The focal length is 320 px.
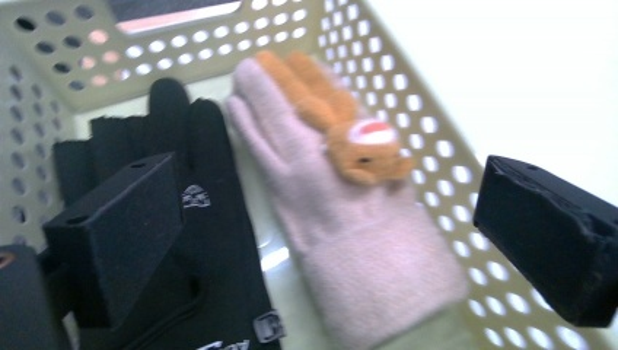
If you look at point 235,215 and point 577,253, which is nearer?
point 577,253

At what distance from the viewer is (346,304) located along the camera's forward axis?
5.86 inches

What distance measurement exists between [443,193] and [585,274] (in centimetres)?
10.6

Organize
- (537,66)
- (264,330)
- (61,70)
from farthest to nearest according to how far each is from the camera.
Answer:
(537,66), (61,70), (264,330)

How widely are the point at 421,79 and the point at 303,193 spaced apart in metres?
0.085

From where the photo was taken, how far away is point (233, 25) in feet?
0.737

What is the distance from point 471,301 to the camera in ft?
0.555

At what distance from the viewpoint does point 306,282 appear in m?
0.167

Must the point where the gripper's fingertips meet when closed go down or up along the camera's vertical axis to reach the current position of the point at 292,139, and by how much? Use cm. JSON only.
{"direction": "up", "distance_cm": 2.7}

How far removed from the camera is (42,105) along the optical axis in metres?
0.194

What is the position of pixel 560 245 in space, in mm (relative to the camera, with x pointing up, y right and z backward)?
(-15, 54, -67)

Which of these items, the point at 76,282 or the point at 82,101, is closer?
the point at 76,282

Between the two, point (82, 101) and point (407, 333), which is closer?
point (407, 333)

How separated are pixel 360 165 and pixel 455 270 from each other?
0.071 metres

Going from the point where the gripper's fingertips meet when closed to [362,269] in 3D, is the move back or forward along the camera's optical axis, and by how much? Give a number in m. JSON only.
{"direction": "forward", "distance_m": 0.040}

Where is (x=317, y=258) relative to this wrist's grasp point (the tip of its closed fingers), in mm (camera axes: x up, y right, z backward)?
(-37, -6, -49)

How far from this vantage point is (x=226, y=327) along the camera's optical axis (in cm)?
14.7

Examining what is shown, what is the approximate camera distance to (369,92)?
206mm

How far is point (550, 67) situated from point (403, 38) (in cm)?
14.1

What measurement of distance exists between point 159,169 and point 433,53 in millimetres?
278

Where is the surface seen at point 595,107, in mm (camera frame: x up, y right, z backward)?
(58, 250, -272)

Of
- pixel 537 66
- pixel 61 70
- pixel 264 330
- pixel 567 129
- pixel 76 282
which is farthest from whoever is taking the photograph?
pixel 537 66

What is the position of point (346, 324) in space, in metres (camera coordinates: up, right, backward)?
(-0.070, 0.018, -0.147)

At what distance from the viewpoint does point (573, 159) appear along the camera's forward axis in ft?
0.808

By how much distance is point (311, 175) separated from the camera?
17.2cm

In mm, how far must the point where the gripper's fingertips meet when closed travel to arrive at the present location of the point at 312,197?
60

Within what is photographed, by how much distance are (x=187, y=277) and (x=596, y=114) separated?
34.3 cm
